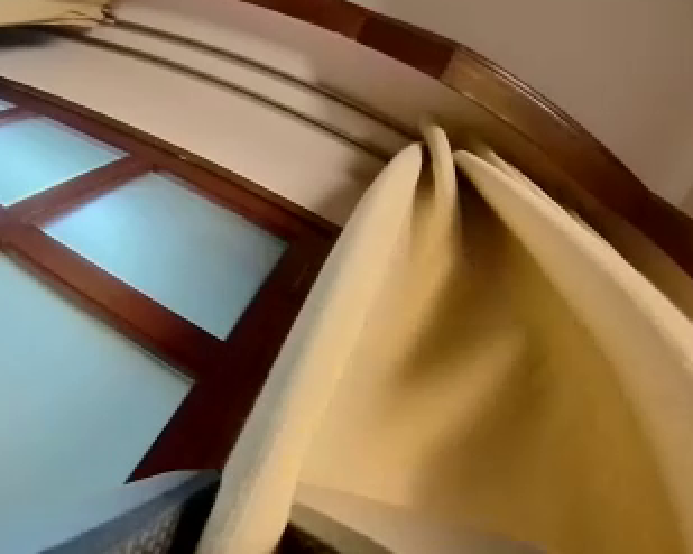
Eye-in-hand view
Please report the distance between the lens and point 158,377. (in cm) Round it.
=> 21
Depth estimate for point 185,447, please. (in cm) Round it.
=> 18
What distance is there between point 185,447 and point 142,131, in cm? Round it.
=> 51
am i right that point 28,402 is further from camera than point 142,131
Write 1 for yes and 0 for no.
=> 0
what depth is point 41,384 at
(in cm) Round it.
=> 15
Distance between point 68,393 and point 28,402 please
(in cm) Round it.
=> 3
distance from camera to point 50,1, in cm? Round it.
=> 46
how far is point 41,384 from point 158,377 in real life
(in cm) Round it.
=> 8
